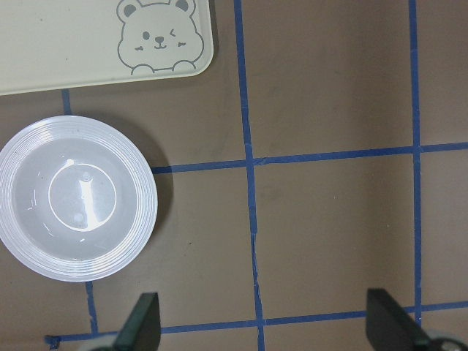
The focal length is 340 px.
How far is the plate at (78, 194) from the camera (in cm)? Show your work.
Actual span ≈ 22.4 cm
Opposite edges: (78, 116), (78, 281)
Apparent span = 281 - 116 = 165 px
Distance = focal length · actual span / apparent span = 340 · 22.4 / 165 = 46.2 cm
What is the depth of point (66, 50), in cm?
45.4
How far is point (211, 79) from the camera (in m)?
0.46
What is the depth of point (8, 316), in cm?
49.6
